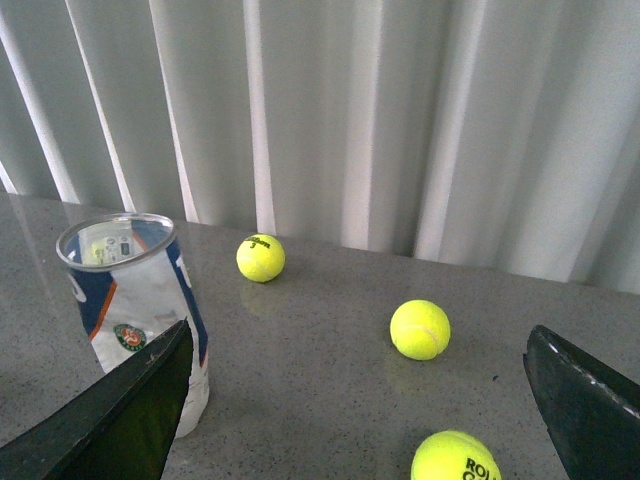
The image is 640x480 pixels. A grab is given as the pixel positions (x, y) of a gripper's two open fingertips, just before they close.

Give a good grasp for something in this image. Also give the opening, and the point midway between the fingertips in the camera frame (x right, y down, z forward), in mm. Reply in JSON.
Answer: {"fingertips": [[382, 331], [458, 337]], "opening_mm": 87, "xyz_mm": [114, 102, 453]}

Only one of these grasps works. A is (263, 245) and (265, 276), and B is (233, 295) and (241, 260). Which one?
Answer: A

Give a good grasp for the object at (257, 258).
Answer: [[231, 261], [289, 254]]

